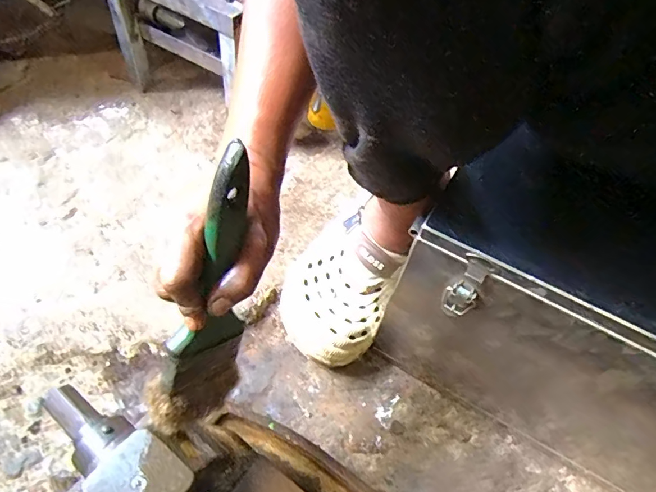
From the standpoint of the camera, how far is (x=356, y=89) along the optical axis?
0.221 m

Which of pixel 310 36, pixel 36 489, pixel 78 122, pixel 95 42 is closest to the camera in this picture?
pixel 310 36

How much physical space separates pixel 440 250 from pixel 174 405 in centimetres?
22.1

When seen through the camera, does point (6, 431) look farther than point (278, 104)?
Yes

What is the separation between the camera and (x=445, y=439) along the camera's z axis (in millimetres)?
463

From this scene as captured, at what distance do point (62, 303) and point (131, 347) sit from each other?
105 millimetres

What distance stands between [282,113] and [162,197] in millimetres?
352

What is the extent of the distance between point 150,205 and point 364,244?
12.09 inches

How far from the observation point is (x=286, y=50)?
0.300 m

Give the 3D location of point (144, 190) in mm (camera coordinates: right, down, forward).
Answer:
(-256, -78, 607)

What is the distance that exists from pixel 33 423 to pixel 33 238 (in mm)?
238

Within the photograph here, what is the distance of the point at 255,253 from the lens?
0.919 feet

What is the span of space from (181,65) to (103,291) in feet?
1.446

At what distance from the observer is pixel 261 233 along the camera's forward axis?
290 millimetres

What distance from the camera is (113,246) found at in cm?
54.6

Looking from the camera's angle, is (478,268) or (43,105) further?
(43,105)

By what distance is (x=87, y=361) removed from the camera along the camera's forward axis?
1.544 ft

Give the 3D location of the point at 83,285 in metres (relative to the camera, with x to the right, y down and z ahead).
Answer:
(-0.289, 0.047, 0.513)

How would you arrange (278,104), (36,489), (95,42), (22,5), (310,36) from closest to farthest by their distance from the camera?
(310,36) → (278,104) → (36,489) → (22,5) → (95,42)

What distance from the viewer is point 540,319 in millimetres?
340

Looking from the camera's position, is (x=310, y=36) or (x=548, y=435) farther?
(x=548, y=435)

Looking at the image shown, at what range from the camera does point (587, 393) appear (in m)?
0.367

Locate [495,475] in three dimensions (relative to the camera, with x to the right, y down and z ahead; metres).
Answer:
(0.165, 0.226, 0.448)
